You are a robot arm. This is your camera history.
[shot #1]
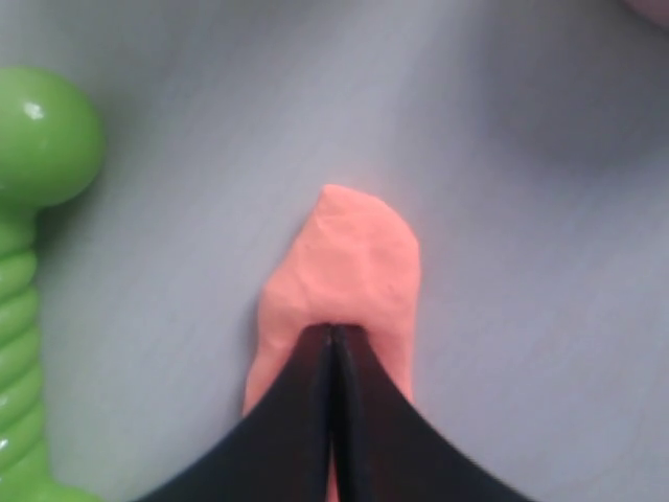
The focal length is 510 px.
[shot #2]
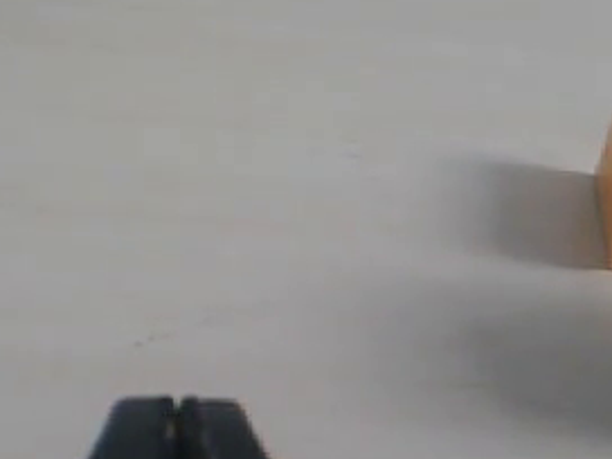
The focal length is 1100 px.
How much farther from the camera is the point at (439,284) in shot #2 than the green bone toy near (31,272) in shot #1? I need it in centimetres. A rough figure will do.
30
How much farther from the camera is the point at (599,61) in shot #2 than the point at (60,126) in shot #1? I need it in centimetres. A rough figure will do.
49
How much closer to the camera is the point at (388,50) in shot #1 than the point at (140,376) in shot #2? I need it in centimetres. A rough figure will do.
25
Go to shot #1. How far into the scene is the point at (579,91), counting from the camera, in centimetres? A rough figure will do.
11
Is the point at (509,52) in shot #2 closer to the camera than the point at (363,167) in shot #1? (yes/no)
no
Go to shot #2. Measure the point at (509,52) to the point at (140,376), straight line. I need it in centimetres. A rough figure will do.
31
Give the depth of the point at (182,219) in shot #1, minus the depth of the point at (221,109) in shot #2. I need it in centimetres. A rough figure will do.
-39
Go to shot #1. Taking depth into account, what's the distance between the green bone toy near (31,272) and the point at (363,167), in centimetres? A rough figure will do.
8
